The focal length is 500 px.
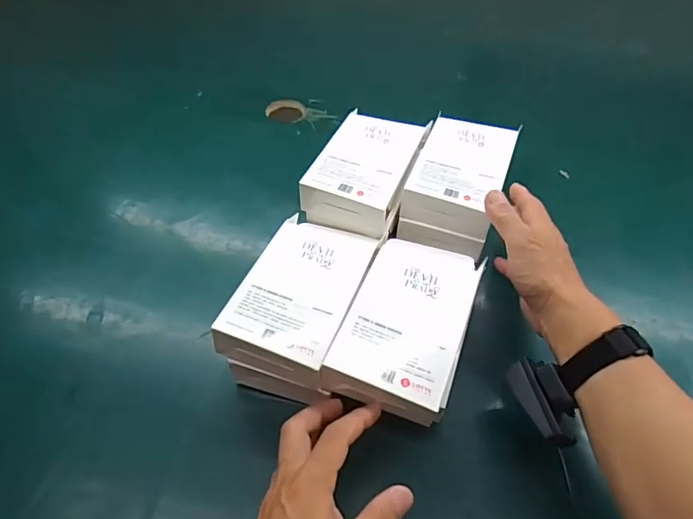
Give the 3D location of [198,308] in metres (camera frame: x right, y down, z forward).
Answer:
(-0.157, 0.052, 0.538)

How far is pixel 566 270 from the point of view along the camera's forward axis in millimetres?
410

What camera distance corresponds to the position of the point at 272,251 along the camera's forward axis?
0.465 metres

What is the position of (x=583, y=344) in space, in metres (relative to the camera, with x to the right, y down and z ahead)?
(0.181, 0.065, 0.376)

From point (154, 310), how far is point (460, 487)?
13.73 inches

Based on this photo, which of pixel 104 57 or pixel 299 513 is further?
pixel 104 57

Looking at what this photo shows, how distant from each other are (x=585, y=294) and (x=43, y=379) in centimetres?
50.3

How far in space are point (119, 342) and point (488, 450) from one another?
14.57 inches

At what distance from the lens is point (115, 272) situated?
561mm

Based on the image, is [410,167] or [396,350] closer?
[396,350]

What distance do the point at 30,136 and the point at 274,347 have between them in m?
0.783

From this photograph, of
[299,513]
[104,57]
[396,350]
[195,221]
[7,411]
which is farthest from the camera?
[104,57]

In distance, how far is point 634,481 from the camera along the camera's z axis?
31.4 cm

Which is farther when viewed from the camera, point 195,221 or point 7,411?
point 195,221

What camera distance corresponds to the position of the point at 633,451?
31.9 cm

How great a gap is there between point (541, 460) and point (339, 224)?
29.2cm

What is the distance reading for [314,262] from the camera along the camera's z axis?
45.9 cm

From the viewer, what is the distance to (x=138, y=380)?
0.499m

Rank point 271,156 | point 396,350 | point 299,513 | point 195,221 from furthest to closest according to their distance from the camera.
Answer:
point 271,156 → point 195,221 → point 396,350 → point 299,513

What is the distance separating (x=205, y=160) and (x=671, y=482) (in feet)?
1.997

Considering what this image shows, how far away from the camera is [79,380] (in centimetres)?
50.0

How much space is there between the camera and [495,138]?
0.557m

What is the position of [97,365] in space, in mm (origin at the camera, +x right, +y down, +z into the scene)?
(-246, 105, 505)
